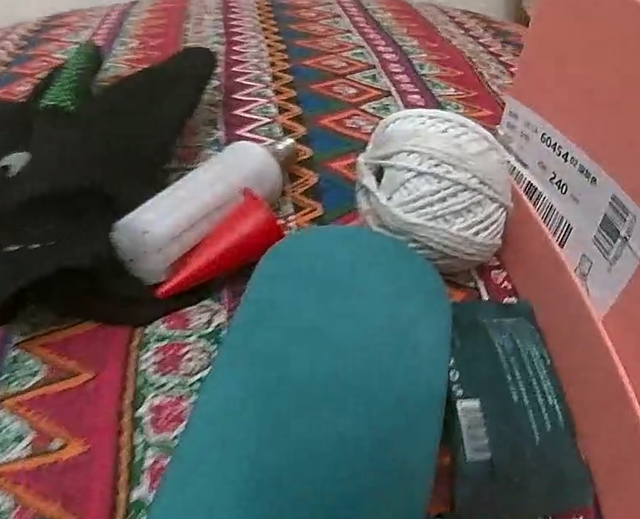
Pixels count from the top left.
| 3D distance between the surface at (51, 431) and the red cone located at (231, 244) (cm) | 9.1 |
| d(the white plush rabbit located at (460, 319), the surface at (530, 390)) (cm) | Not in this picture |
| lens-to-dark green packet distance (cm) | 17.9 |
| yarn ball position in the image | (434, 192) |
